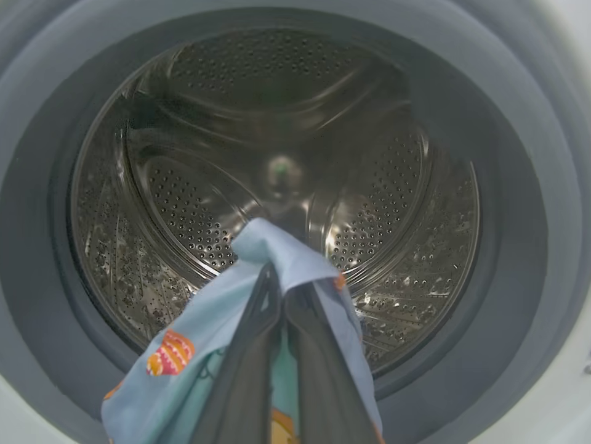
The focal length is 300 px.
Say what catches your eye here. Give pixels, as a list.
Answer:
- steel drum [194,203]

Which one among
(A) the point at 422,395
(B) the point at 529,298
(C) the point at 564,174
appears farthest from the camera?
(A) the point at 422,395

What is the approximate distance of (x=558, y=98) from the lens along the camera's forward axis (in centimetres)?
10.4

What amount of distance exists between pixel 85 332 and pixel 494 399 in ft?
0.878

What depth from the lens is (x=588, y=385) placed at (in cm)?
15.5

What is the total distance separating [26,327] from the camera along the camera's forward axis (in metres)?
0.163

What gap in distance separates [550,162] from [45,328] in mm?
277

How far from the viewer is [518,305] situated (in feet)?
0.511

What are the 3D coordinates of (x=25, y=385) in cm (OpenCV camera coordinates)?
(-14.6, 8.8, 15.5)

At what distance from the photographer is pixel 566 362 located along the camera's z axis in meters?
0.149

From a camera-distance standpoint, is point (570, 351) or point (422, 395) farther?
point (422, 395)

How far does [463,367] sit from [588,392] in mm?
62

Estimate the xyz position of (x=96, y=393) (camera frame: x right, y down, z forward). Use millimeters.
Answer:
(-129, 111, 190)

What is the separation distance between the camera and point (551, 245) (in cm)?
13.0

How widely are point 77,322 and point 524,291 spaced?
282mm

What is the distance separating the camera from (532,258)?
14.3 centimetres

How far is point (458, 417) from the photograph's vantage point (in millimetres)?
181

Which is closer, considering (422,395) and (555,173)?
(555,173)
